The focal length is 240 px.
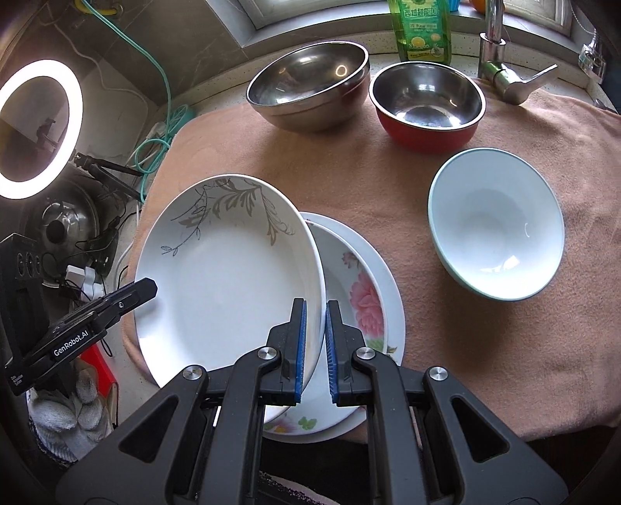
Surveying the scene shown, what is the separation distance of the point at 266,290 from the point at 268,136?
222mm

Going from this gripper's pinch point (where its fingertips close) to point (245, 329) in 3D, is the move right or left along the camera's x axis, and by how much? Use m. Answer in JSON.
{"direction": "left", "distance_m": 0.048}

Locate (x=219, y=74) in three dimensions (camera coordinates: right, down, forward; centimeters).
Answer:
(-21.6, -40.3, 42.8)

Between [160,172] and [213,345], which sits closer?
[213,345]

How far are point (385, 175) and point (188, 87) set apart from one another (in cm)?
58.7

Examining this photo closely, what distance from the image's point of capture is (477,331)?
5.85 inches

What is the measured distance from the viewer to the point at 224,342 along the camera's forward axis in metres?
0.159

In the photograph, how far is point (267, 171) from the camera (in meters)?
0.269

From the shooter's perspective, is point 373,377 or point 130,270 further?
point 130,270

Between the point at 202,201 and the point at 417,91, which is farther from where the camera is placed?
the point at 417,91

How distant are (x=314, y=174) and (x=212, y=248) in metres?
0.129

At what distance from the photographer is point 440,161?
0.198 metres

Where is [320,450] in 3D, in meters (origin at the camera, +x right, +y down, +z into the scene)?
(0.008, 0.188, 0.160)

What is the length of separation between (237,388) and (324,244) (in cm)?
12.9

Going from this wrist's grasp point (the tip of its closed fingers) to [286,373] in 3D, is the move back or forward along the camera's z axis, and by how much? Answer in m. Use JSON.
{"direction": "back", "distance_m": 0.059}

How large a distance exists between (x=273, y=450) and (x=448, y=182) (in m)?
0.282

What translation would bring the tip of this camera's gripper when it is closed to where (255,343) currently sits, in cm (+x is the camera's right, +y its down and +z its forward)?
(-4.0, 3.1, 2.2)

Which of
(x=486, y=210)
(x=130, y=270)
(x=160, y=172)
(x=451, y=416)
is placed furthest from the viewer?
(x=160, y=172)

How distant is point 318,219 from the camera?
19.7 centimetres

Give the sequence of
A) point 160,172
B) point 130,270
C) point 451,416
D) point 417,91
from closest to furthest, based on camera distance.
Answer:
point 451,416 → point 417,91 → point 130,270 → point 160,172

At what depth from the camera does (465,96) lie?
0.164 metres

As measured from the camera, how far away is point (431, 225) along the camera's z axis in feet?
0.441

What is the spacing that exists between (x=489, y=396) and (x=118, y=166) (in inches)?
28.79

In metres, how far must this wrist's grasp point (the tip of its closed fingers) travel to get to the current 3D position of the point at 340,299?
0.049

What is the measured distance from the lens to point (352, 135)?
24.3 centimetres

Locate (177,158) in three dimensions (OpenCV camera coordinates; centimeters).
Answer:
(-24.5, -15.9, 36.7)

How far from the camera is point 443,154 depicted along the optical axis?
198mm
